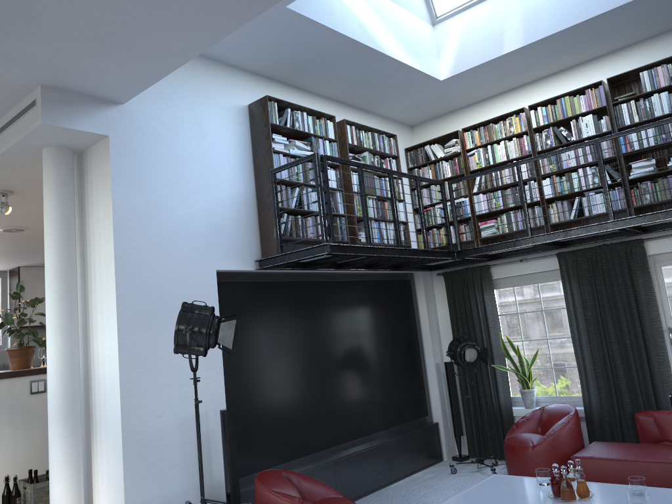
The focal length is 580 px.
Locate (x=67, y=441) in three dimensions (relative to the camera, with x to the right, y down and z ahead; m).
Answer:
(-2.05, 1.63, 4.44)

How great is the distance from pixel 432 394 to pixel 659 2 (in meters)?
5.13

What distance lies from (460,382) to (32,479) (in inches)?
194

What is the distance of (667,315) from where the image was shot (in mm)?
6182

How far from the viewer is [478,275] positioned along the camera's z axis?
24.3 feet

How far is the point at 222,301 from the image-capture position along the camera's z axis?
5416mm

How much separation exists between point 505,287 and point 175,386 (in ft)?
14.5

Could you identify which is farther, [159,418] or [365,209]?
[365,209]

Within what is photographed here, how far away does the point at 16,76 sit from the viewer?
424cm

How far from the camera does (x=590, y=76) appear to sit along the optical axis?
675cm

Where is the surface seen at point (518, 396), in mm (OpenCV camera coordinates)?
(2275, 2083, 7237)

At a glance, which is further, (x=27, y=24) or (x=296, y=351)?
(x=296, y=351)

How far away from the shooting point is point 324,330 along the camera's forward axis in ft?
20.9

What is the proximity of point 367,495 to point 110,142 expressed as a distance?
4.43 metres

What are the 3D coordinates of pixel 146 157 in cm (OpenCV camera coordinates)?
(-162, -61, 497)

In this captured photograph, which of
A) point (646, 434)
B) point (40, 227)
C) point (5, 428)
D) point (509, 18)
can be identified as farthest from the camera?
point (40, 227)

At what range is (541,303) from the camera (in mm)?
7096

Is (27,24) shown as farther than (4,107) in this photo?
No

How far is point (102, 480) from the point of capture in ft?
14.7

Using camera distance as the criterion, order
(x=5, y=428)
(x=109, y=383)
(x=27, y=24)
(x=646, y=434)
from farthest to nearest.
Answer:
(x=646, y=434)
(x=5, y=428)
(x=109, y=383)
(x=27, y=24)

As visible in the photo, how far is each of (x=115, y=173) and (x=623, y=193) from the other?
5.06 meters

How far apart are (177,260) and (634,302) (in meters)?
4.72

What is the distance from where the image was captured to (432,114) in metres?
7.96
